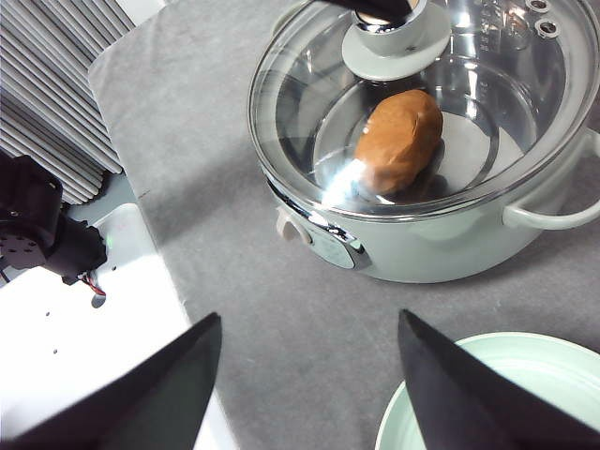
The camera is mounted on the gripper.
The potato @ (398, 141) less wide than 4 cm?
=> No
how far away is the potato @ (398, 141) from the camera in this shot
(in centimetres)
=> 32
